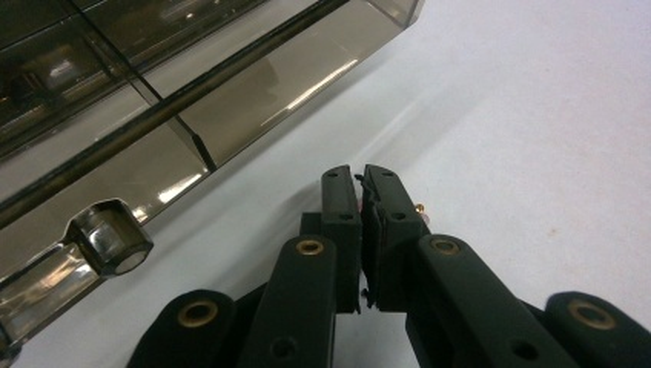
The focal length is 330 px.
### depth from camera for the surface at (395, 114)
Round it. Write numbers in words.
thirteen centimetres

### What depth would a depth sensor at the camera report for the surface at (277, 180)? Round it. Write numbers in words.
twelve centimetres

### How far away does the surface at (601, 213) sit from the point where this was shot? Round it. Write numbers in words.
twelve centimetres

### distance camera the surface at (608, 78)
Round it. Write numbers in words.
fourteen centimetres

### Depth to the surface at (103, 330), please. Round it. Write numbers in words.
nine centimetres

